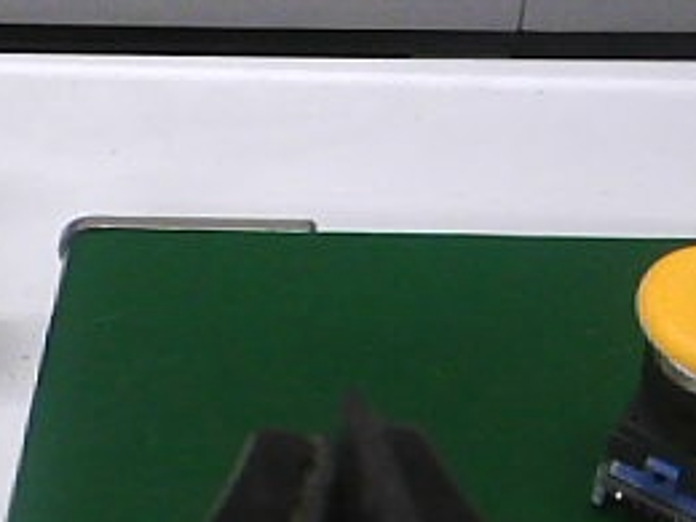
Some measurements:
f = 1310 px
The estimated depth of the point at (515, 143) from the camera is 21.1 in.
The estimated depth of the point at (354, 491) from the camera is 4.4 in.
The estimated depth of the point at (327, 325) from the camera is 15.1 in.
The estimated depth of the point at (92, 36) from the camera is 22.6 in.
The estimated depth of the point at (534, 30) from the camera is 22.5 in.
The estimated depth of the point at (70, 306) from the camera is 15.3 in.
